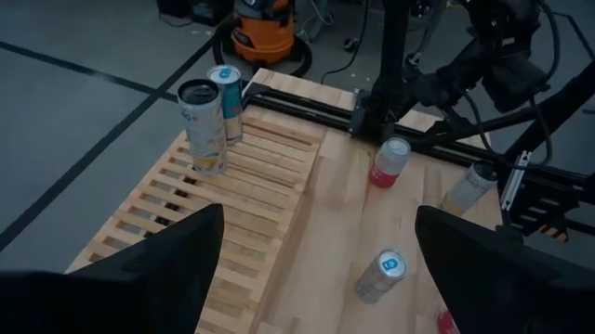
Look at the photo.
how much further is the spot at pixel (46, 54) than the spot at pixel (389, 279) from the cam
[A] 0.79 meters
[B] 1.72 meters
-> B
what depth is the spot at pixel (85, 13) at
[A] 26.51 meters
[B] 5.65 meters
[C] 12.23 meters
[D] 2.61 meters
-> D
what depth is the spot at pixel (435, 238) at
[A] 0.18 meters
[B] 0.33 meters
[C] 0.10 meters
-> C
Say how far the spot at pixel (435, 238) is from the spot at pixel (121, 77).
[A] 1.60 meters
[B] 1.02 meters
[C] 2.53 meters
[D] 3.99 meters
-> C
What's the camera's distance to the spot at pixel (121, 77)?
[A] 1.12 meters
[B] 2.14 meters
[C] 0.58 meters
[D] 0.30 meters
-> B
